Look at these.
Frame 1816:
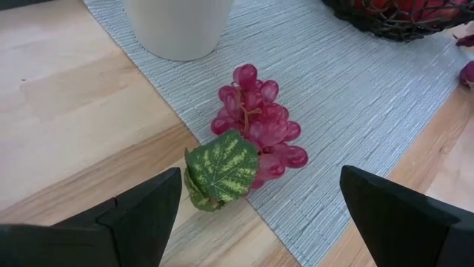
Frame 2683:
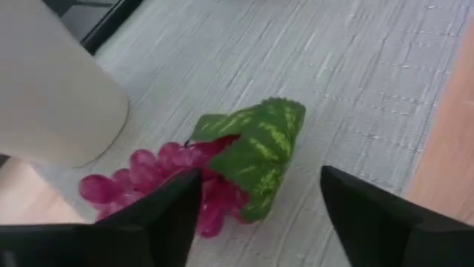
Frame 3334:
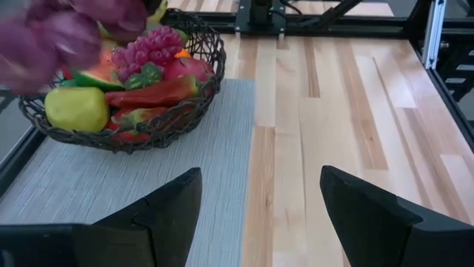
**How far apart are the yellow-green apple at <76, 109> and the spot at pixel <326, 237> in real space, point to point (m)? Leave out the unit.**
0.366

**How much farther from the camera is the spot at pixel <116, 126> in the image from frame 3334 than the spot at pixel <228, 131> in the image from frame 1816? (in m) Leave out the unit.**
0.137

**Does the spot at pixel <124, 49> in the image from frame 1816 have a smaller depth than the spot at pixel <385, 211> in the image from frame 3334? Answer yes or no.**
No.

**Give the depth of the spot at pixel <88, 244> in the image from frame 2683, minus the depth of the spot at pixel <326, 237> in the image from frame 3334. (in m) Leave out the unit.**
-0.277

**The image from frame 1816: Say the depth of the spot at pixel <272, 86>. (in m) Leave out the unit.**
0.207

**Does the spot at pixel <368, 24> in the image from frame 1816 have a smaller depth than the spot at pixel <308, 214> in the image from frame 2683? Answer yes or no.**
No.

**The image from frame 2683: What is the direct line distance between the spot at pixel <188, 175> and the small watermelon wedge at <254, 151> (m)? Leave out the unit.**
0.034

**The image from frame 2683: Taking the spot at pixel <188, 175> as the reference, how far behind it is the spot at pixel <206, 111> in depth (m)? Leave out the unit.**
0.104

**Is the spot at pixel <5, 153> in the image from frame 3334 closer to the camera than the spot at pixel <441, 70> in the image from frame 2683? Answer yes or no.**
No.

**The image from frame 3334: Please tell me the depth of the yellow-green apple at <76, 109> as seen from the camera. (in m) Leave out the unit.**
0.305

